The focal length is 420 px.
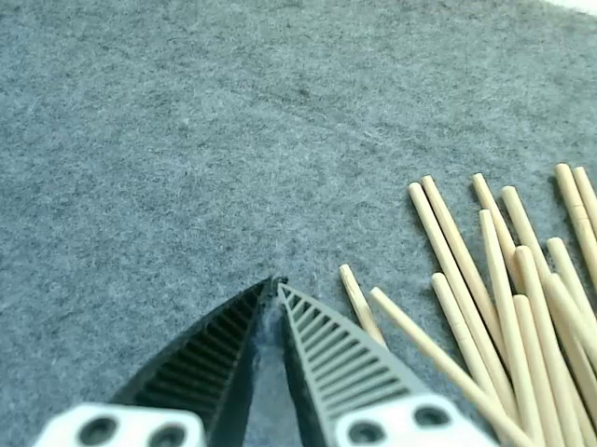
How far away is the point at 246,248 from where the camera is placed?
0.587 feet

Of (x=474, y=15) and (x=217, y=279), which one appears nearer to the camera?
(x=217, y=279)

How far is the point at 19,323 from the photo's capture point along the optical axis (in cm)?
17.4

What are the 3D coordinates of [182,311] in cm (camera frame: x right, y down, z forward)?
(-4.7, 3.6, 17.0)

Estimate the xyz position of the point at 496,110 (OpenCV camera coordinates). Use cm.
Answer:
(9.2, -5.3, 19.6)

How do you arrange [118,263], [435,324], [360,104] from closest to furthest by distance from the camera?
[435,324] < [118,263] < [360,104]

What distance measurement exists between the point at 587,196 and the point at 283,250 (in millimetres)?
126

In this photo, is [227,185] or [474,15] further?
[474,15]

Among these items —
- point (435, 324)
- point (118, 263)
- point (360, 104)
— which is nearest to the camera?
point (435, 324)

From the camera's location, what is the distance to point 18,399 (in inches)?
6.34

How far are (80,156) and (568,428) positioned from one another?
0.23 metres

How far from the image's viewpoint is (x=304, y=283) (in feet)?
0.56

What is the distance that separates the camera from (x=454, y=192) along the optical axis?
181 millimetres

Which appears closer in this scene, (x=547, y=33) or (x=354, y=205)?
(x=354, y=205)

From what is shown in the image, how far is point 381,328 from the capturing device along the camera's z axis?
16.0 centimetres

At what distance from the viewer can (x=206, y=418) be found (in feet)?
0.26

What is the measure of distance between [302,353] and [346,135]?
124 millimetres

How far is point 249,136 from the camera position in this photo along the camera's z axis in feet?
0.66

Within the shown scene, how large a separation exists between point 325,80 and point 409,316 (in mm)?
123

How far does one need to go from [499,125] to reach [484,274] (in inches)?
2.87

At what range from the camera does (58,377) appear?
163mm

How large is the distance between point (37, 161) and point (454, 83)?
0.680 feet

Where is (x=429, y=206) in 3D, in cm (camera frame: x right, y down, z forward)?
(5.6, -0.7, 17.9)
